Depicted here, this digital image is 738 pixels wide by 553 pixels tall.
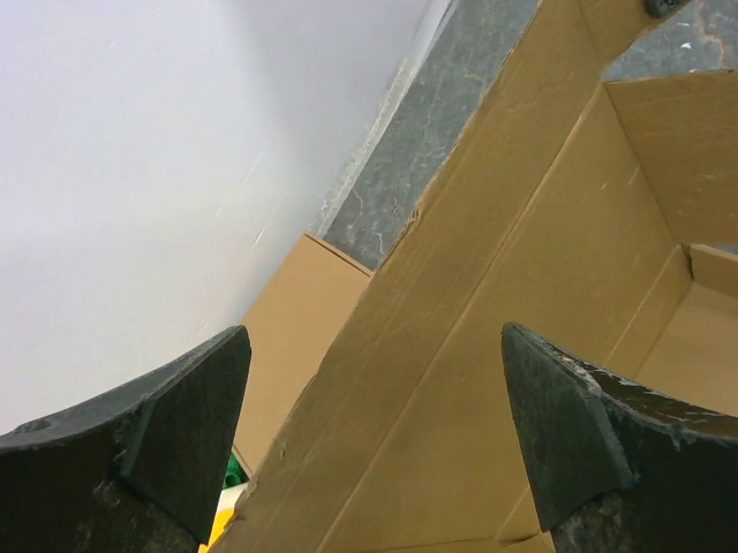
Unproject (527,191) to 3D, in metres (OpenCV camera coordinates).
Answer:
(0.063, -0.035, 0.186)

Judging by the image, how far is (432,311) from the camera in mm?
175

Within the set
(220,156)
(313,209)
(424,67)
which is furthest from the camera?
(424,67)

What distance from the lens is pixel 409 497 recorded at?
0.699 ft

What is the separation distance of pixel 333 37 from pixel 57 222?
433 mm

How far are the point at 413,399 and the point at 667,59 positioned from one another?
50.8 centimetres

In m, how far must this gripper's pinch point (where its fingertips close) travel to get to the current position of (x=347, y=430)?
0.043

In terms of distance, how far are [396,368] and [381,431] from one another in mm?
28

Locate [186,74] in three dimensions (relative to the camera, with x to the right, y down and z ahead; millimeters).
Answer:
(-220, -234, 516)

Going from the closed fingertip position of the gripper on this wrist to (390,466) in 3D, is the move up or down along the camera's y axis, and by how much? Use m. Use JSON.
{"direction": "down", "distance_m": 0.062}

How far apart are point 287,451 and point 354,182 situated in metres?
0.590

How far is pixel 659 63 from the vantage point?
1.590 ft

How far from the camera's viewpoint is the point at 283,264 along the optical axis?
0.614m

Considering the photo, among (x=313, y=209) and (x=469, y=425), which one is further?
(x=313, y=209)

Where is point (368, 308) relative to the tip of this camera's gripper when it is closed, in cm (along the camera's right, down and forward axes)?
(0.0, -0.8, 0.4)

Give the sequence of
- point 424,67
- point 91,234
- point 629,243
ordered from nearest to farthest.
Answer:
point 629,243 → point 91,234 → point 424,67

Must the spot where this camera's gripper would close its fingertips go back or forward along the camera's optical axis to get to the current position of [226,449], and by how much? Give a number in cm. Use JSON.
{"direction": "back", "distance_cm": 2.3}

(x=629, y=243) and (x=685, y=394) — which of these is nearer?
(x=629, y=243)

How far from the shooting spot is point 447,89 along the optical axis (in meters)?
0.674

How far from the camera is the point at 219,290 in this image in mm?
603

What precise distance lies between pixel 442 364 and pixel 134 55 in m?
0.491

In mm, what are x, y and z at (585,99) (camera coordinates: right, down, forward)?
(87, -73, 186)

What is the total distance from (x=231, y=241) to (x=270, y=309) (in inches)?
4.15

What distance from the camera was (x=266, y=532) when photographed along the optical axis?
6.15 inches

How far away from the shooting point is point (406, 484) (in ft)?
0.677

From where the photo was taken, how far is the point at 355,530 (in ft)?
0.631

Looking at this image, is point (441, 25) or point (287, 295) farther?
point (441, 25)
